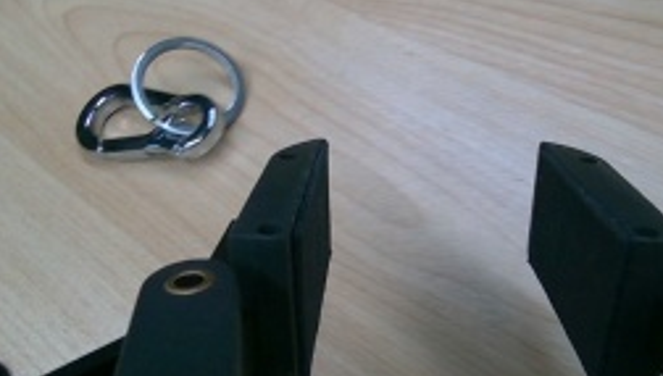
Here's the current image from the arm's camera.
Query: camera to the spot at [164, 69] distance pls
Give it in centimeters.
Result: 18.3
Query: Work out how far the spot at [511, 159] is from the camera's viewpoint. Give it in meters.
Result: 0.136
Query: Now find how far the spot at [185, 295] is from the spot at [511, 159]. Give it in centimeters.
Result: 9.2
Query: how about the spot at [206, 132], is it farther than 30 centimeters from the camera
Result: no
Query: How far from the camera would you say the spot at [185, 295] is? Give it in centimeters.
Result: 6.9
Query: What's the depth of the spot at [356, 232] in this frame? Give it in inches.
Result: 5.4
